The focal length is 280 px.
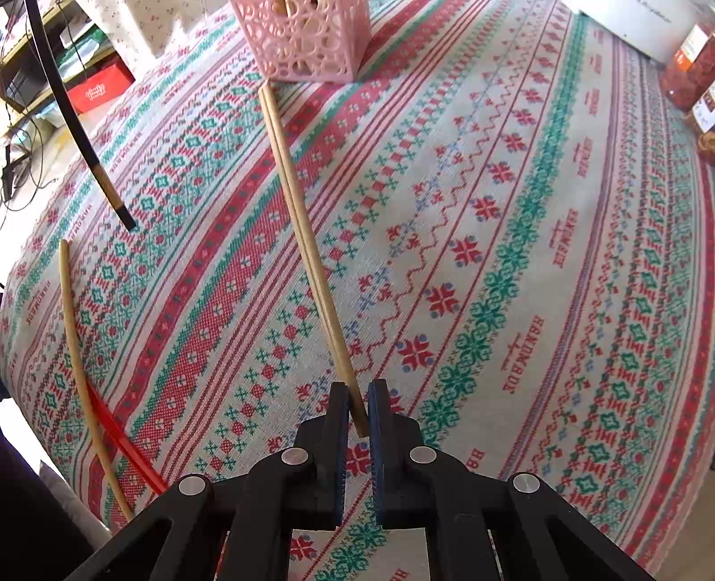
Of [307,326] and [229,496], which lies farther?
[307,326]

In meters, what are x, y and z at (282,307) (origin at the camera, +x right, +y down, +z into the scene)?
(-0.038, 0.004, 0.162)

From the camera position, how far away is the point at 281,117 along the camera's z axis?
0.625 feet

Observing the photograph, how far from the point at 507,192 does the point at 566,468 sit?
0.503 ft

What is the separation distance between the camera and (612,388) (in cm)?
13.6

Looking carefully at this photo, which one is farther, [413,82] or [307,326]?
[413,82]

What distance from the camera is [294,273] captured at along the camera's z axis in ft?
0.544

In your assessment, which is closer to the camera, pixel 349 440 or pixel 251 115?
pixel 349 440

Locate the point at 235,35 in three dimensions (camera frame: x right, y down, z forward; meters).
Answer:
(-0.116, -0.248, 0.219)

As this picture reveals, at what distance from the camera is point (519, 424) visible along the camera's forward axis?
0.139 metres

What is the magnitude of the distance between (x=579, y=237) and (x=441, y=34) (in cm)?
19.8

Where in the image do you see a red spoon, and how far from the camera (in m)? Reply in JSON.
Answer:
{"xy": [120, 442], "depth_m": 0.151}

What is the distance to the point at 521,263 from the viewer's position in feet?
0.516

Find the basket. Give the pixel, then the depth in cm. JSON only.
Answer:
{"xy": [309, 40], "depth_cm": 15.7}

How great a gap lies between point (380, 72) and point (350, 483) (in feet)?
0.834

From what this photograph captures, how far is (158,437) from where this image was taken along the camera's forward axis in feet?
0.494

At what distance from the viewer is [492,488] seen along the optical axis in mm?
69

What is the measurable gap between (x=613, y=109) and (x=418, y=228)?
8.49 inches

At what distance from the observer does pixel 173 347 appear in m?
0.162
